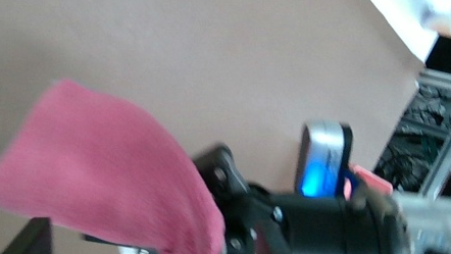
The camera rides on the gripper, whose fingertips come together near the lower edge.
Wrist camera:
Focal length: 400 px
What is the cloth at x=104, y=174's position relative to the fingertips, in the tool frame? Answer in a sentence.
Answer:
The cloth is 1.0 in to the left, 0.8 in up and 1.3 in forward.
